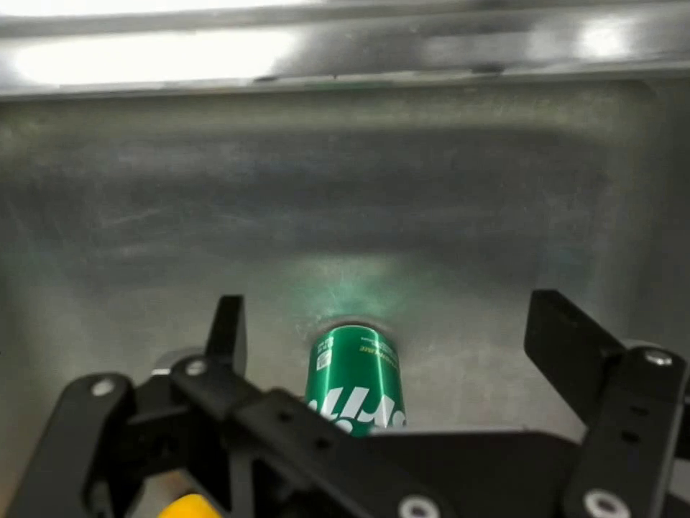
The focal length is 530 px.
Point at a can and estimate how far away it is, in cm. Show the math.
Position in the image: (358, 382)
Edge pixels: (306, 385), (400, 374)
Size in pixels = sqrt((400 - 306)**2 + (385 - 374)**2) = 95 px
Real size ~ 5.0 cm
Distance from the camera = focal length * real size / size in pixels = 530 * 5.0 / 95 = 27.9 cm
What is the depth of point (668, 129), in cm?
22.4
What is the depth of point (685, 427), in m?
0.113
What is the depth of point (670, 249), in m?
0.231
